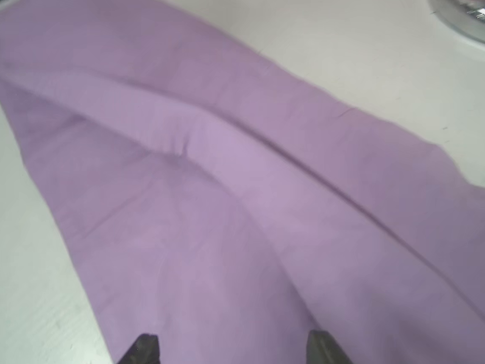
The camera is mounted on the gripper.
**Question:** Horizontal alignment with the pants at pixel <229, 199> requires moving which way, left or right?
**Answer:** Right

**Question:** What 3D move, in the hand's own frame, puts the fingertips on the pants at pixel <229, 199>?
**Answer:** 12 mm to the right, 21 mm down and 117 mm forward

